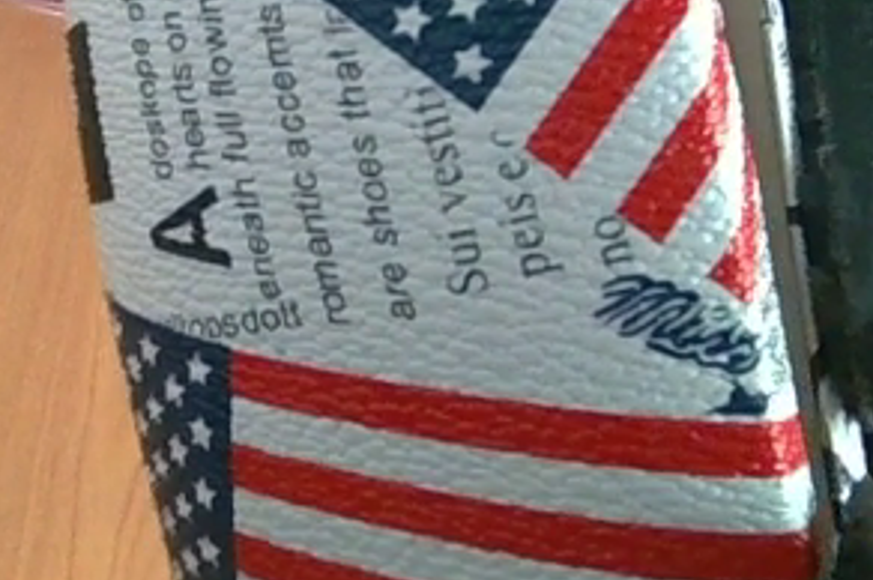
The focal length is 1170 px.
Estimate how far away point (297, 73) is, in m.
0.089
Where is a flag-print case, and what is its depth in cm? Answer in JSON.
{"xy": [420, 171], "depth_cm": 8.5}
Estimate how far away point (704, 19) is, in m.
0.080
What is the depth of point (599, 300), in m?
0.081
